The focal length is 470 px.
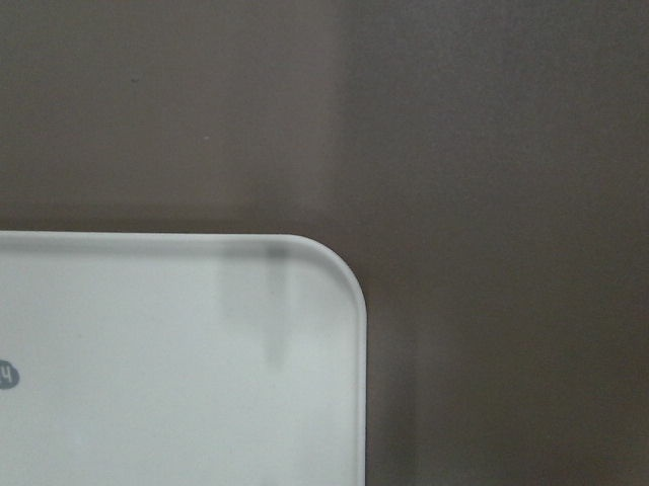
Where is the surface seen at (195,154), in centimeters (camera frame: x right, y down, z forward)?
(-6.2, -4.2, 22.4)

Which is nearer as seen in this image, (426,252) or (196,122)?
(426,252)

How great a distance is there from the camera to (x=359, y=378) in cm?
20.8

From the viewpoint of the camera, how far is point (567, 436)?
0.625 ft

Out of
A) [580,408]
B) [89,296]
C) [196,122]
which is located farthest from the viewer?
[89,296]

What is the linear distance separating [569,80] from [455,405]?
0.460 feet

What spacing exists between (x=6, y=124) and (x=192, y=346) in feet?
0.515

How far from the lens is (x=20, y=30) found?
0.802ft

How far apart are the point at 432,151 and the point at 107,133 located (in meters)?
0.159

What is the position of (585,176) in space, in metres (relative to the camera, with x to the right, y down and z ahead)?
(0.102, -0.025, 0.183)

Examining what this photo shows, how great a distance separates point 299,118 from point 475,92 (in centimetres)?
7.5

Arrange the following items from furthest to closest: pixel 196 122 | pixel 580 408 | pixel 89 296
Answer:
pixel 89 296
pixel 196 122
pixel 580 408

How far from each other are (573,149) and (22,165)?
0.266 m

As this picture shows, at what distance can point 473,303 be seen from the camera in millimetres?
196

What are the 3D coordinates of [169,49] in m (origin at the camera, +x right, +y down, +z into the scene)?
(-0.074, -0.092, 0.224)

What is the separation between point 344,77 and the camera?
204 millimetres

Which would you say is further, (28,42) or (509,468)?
(28,42)

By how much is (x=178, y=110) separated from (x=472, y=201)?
0.142m

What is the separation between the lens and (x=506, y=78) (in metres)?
0.188

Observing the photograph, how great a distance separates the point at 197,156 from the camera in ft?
0.733

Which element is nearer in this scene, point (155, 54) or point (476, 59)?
point (476, 59)

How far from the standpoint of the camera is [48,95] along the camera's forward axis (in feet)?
0.795

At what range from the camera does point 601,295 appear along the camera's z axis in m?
0.184
